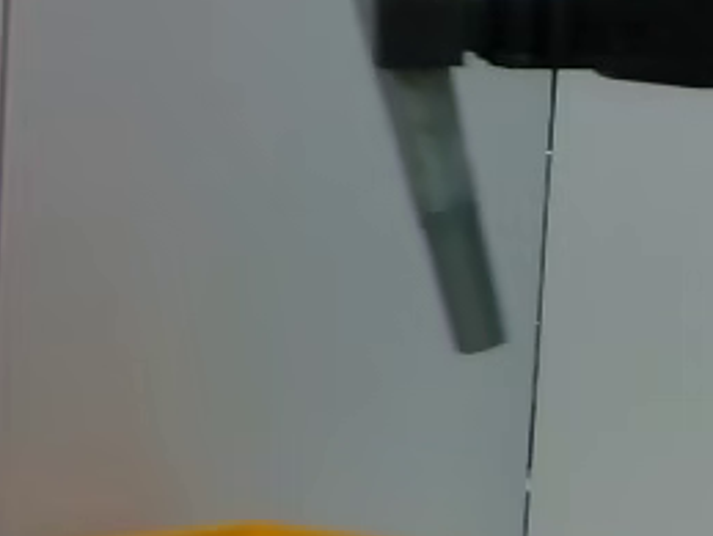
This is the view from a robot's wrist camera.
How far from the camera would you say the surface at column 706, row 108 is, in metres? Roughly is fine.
0.87 metres
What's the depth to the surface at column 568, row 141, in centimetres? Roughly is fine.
91 centimetres
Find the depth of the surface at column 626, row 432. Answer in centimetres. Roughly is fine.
89 centimetres
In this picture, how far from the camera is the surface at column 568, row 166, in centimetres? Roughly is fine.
91 centimetres
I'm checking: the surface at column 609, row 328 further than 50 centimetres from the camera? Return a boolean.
True
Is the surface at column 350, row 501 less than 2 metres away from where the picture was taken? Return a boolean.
True
